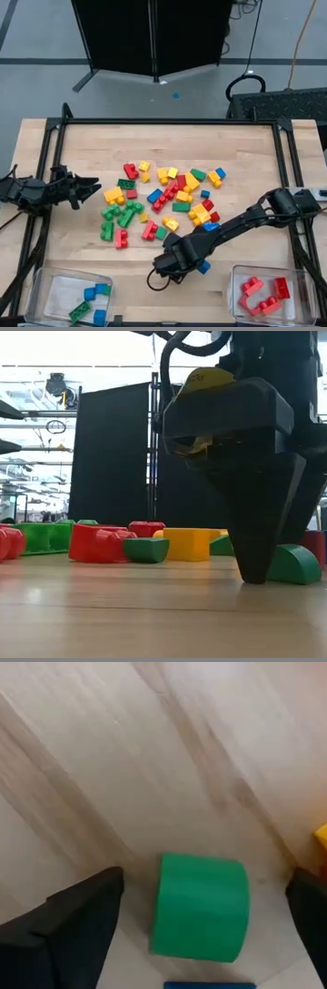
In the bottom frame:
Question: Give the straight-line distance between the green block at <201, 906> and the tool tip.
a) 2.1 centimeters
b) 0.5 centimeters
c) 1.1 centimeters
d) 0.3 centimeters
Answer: a

